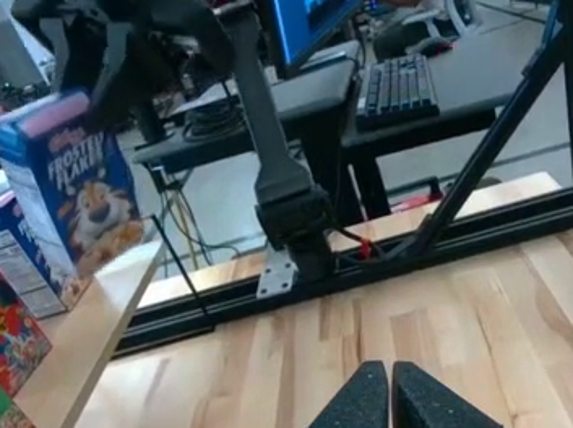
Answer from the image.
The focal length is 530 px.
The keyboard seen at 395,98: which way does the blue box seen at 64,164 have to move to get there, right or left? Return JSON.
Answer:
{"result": "right"}
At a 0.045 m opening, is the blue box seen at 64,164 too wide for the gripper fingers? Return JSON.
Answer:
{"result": true}
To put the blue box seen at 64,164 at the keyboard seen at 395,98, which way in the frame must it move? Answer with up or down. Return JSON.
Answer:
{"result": "up"}
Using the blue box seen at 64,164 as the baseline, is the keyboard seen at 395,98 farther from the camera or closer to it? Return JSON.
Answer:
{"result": "farther"}
